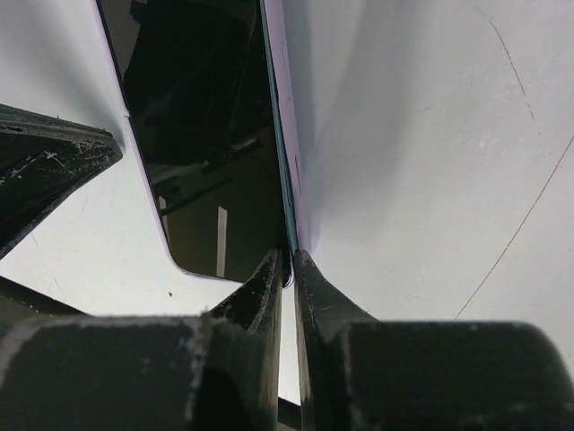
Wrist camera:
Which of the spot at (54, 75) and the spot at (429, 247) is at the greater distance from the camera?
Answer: the spot at (54, 75)
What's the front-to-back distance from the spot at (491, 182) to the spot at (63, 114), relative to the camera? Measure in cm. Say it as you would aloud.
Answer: five centimetres
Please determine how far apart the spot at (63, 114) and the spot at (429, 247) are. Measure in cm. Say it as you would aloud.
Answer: nineteen centimetres
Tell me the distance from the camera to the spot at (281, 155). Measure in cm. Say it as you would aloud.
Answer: fourteen centimetres
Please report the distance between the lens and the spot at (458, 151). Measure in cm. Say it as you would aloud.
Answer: thirteen centimetres
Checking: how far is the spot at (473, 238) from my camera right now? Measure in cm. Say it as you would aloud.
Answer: fourteen centimetres
